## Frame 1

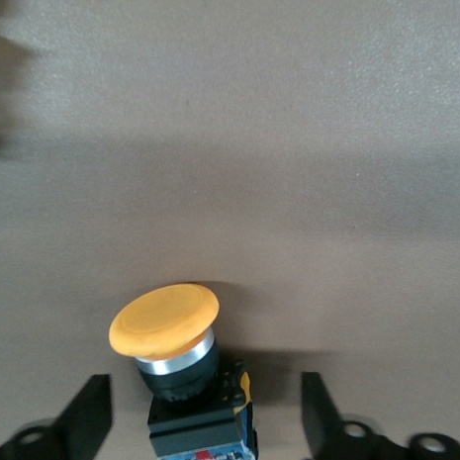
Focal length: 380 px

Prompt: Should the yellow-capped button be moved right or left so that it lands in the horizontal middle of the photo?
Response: right

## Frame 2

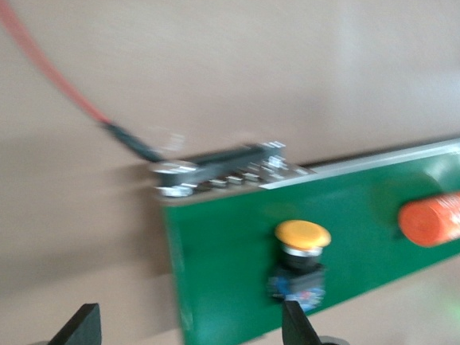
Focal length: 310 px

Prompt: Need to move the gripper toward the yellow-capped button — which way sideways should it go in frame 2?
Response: right

